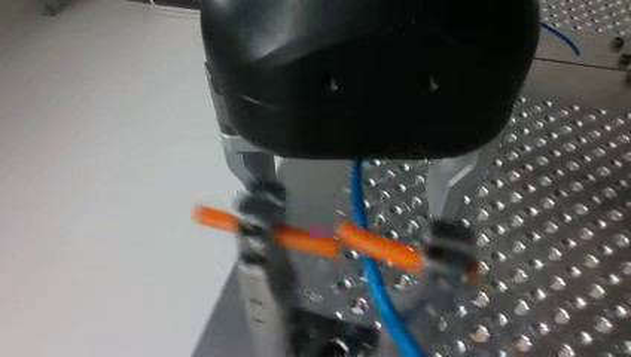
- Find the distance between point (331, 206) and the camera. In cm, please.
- Point (331, 206) sits about 28.1cm away.
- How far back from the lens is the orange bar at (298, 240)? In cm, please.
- Looks like 6.4cm.
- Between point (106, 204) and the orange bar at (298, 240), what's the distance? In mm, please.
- My estimate is 257mm.
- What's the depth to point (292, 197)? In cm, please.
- It's about 28.6cm away.
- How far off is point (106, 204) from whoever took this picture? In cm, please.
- Looks like 28.5cm.
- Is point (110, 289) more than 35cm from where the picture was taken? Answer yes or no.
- No.
